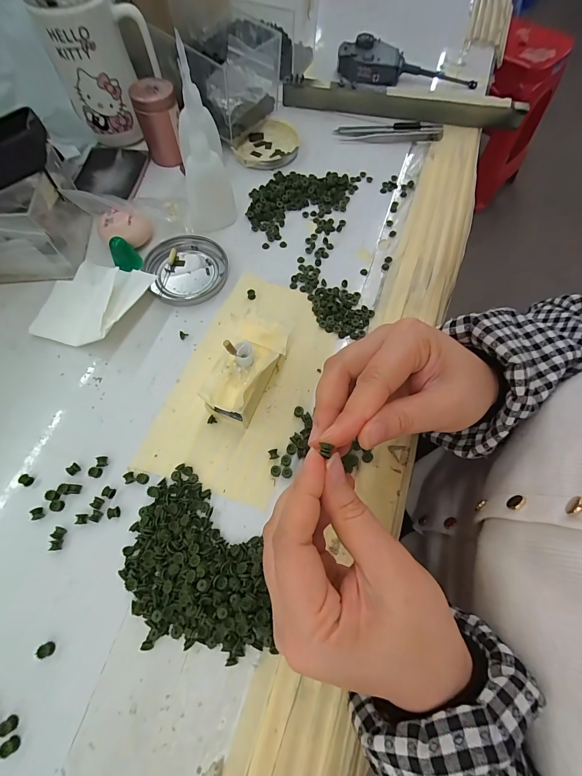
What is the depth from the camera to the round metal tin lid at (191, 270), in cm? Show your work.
Edge pixels: (142, 269), (228, 269)
Actual size parallel to the image plane ≈ 8.3 cm
Apparent size = 228 − 142 = 86 px
Focal length ≈ 330 px
Distance from the camera = focal length × actual size / apparent size = 330 × 8.3 / 86 = 31.8 cm
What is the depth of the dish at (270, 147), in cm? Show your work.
Edge pixels: (232, 147), (299, 147)
Actual size parallel to the image plane ≈ 7.9 cm
Apparent size = 299 − 232 = 67 px
Distance from the camera = focal length × actual size / apparent size = 330 × 7.9 / 67 = 38.9 cm
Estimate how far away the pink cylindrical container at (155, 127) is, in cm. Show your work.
Edge pixels: (148, 77), (168, 167)
Actual size parallel to the image plane ≈ 9.8 cm
Apparent size = √((168 − 148)² + (167 − 77)²) = 92 px
Distance from the camera = focal length × actual size / apparent size = 330 × 9.8 / 92 = 35.2 cm
